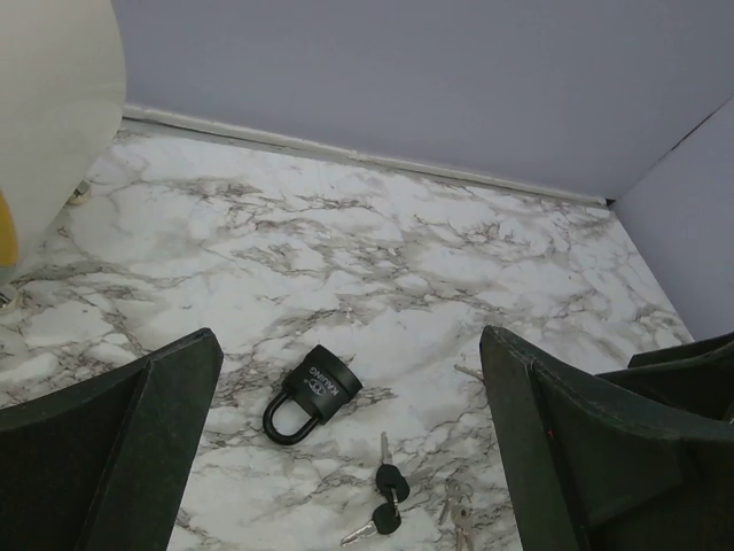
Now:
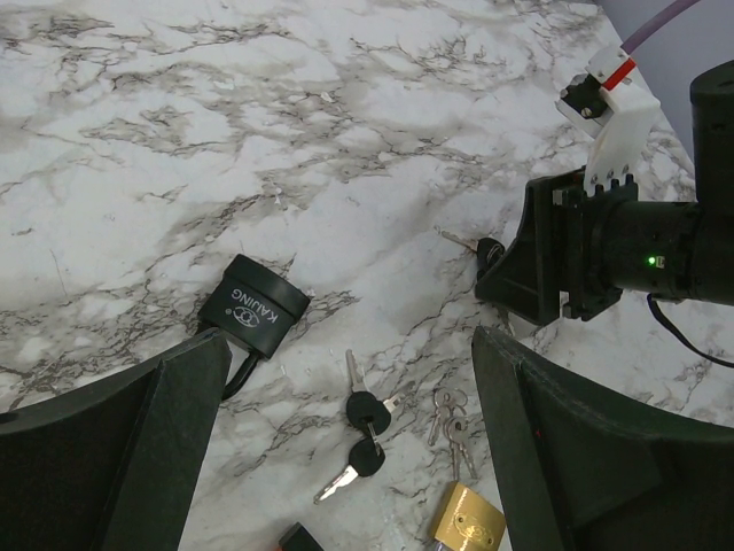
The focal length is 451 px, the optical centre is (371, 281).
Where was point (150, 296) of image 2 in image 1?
[253, 363]
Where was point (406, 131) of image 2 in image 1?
[447, 282]
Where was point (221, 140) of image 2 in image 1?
[317, 270]
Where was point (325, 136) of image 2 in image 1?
[387, 277]
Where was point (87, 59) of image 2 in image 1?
[244, 209]
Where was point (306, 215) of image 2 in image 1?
[367, 329]
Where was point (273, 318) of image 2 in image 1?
[335, 392]
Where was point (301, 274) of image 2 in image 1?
[356, 370]
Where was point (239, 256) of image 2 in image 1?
[318, 346]
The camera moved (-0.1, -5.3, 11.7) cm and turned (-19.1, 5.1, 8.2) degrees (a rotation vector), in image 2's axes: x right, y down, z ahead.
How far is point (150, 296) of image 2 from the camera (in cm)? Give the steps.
Match in image 1: (253, 363)
Lens distortion: small
Without the rotation = (253, 363) rotated by (19.1, -5.1, -8.2) degrees = (213, 231)
Parallax in y = 231 - 296 = -65 px
Pixels from centre = 231 - 281 = -50 px
Depth = (focal length × move down - pixels from centre × move ahead) / parallax = (451 × (-5.3) - (-50) × 11.7) / (-65) = (-2390.3 - (-585)) / (-65) = -1805.3 / (-65) = 27.8 cm
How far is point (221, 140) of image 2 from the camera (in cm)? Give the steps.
Match in image 1: (317, 270)
Lens distortion: small
Without the rotation = (317, 270) rotated by (19.1, -5.1, -8.2) degrees = (258, 123)
Parallax in x = 258 - 221 = 37 px
Pixels from centre = 258 - 371 = -113 px
Depth = (focal length × move right - pixels from centre × move ahead) / parallax = (451 × (-0.1) - (-113) × 11.7) / 37 = (-45.1 - (-1322.1)) / 37 = 1277 / 37 = 34.5 cm
